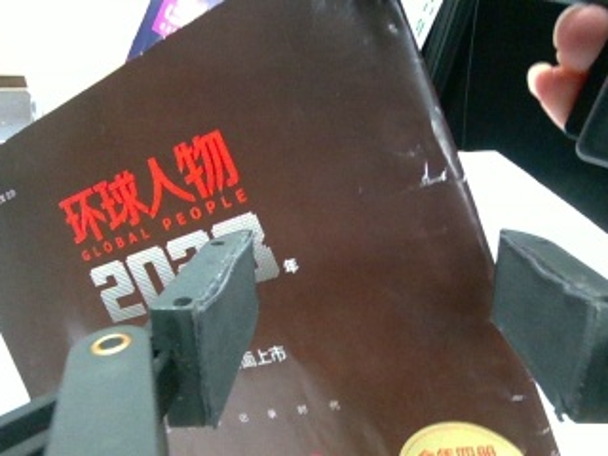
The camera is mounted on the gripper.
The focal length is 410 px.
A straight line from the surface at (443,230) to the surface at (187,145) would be seven centimetres long.
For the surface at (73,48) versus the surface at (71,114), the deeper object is the surface at (73,48).
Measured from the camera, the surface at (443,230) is ten centimetres away.
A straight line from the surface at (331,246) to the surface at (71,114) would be nine centimetres long.
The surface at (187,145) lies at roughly twelve centimetres from the camera.
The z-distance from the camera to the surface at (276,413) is fourteen centimetres.
